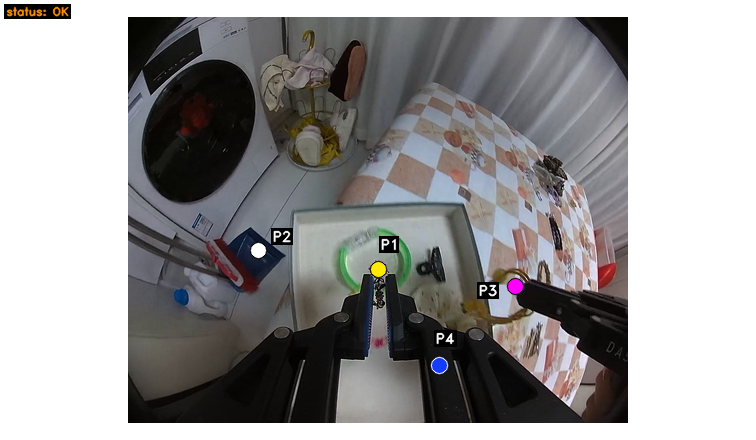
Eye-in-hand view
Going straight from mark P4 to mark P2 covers 872mm.
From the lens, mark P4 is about 52mm away.
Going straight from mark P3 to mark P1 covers 253mm.
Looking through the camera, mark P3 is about 244mm away.
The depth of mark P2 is 724mm.
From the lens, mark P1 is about 130mm away.
